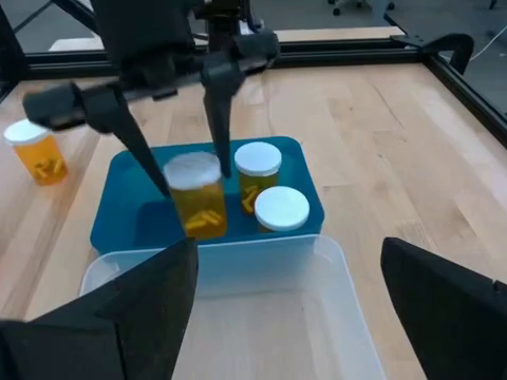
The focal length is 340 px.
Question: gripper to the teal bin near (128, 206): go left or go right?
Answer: Left.

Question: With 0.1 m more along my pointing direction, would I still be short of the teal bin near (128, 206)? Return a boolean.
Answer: True

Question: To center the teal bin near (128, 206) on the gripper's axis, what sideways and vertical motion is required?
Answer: 0.139 m to the left, 0.078 m down.

